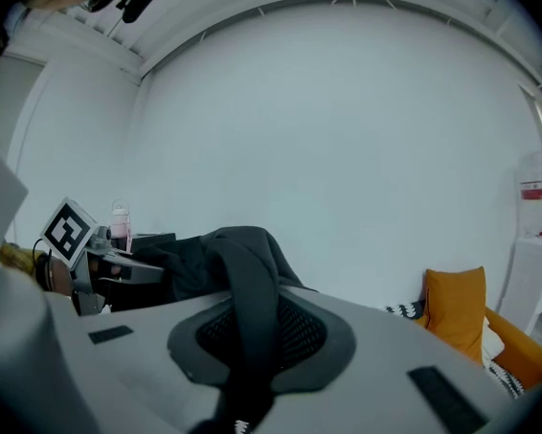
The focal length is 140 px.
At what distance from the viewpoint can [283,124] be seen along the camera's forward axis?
559mm

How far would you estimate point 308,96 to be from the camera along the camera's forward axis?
51.7cm

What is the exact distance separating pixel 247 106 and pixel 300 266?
30.81 inches

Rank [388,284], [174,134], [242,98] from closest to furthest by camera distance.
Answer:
[388,284], [242,98], [174,134]

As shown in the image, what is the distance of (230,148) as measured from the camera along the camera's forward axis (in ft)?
2.084

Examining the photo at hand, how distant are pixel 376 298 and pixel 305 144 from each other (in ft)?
2.302

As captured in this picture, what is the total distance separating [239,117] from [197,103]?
1.211ft

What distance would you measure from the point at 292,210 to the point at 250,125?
1.439 ft

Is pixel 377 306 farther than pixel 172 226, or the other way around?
pixel 172 226

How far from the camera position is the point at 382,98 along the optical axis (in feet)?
1.382

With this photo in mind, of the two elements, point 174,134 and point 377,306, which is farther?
point 174,134

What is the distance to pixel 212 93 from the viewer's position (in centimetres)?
65.9

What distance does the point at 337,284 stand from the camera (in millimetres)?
530

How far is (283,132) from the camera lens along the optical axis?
22.09 inches

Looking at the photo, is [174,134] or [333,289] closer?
[333,289]

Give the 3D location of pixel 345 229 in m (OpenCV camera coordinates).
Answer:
(0.281, 0.048, 0.514)

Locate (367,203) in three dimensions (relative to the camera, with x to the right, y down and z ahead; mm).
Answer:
(361, -48, 485)

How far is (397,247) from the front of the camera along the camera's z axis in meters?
0.453

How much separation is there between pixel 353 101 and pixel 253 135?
1.545 feet

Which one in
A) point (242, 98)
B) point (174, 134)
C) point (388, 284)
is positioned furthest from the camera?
point (174, 134)

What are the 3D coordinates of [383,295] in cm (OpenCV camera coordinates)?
(46.4, 32.8, 47.2)

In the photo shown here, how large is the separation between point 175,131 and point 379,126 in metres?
1.112

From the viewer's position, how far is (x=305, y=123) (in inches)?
20.92
